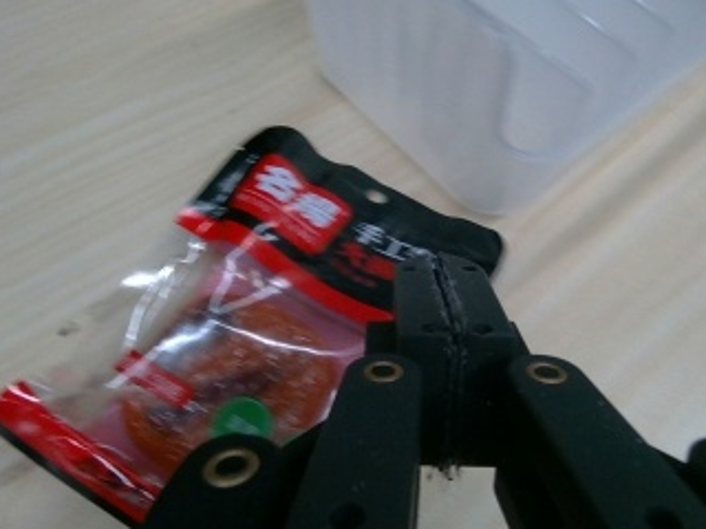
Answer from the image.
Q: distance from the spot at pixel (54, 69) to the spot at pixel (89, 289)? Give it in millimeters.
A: Close to 126 millimeters.
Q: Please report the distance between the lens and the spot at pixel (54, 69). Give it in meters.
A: 0.245 meters.
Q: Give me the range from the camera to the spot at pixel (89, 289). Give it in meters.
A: Looks like 0.191 meters.
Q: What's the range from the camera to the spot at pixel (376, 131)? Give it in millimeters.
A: Around 226 millimeters.
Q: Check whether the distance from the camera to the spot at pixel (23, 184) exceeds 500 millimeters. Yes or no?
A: No.
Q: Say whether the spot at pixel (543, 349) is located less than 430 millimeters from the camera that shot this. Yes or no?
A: Yes.
